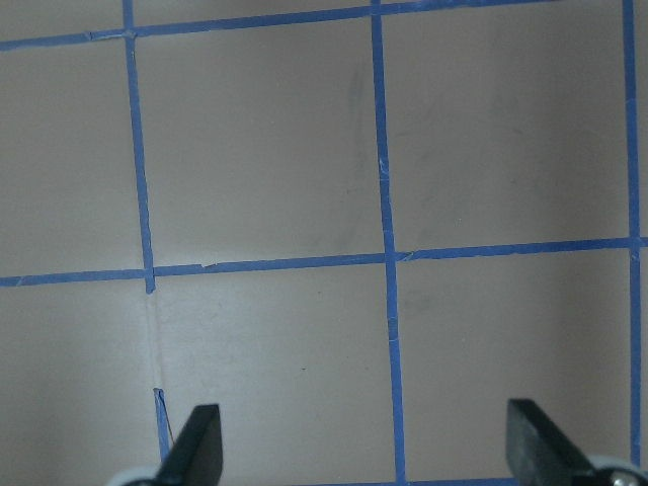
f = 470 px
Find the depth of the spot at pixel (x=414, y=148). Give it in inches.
about 18.1in
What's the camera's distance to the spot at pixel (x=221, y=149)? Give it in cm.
about 46.7cm
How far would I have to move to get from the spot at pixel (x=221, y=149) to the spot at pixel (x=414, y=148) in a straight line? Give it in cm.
about 19.0cm
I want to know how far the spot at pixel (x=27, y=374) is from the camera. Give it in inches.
about 19.6in
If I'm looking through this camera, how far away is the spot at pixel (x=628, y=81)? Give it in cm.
about 44.3cm
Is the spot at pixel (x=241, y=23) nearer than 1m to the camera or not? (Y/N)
Y
